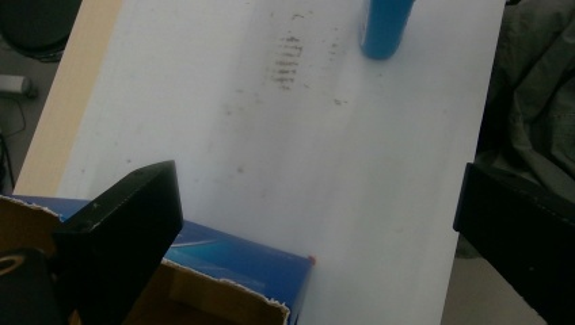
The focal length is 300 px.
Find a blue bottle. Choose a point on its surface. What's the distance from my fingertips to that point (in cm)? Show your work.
Where the fingertips would meet: at (312, 182), depth ≈ 11.4 cm
Blue bottle: at (385, 16), depth ≈ 28.2 cm
Forward = object depth - fingertip depth = 28.2 - 11.4 = 16.8 cm
Right of the fingertips ≈ 8.5 cm
Down from the fingertips ≈ -14.8 cm
Total distance = sqrt(forward^2 + right^2 + down^2) = sqrt(16.8^2 + 8.5^2 + (-14.8)^2) = 23.9 cm
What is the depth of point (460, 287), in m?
0.941
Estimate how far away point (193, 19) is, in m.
0.407
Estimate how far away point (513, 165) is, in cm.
42.9
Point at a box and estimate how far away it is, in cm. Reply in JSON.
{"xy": [227, 280], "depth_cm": 18.5}
